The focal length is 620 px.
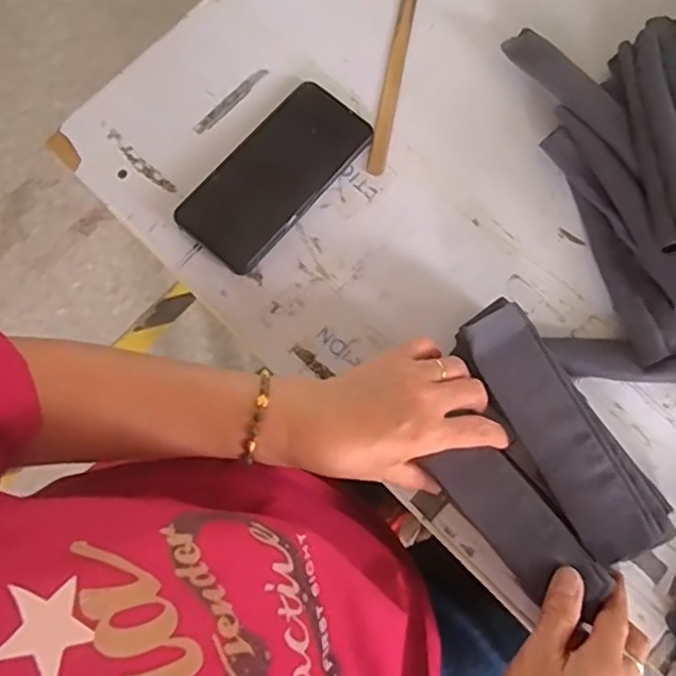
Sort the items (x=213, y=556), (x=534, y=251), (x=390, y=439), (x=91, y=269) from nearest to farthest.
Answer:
(x=213, y=556) → (x=390, y=439) → (x=534, y=251) → (x=91, y=269)

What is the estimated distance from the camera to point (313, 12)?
53.5 cm

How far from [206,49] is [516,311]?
1.147ft

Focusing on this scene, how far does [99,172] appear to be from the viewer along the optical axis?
0.527 meters

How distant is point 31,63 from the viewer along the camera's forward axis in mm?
1401

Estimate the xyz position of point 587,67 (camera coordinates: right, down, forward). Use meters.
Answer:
(0.213, -0.231, 0.498)

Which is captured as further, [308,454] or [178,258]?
[178,258]

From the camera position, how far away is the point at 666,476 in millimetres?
467

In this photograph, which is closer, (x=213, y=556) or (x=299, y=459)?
(x=213, y=556)

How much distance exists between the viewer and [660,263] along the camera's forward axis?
1.423 ft

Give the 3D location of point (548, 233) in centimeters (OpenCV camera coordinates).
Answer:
(17.2, -8.6, 48.9)

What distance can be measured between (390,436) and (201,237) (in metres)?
0.229

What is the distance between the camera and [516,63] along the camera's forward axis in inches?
19.61

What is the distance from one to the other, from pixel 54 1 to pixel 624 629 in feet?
5.174

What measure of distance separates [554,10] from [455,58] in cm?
10.2

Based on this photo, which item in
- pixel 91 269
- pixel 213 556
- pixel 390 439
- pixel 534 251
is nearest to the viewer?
pixel 213 556

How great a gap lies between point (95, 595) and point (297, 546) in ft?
0.423

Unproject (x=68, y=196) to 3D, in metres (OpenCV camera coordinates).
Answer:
(-0.575, -0.309, 1.364)

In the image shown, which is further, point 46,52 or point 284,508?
point 46,52

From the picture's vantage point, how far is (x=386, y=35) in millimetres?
527

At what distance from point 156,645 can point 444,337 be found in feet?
1.009

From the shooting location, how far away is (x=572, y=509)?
434 mm

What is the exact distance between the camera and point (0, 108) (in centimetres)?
141.3
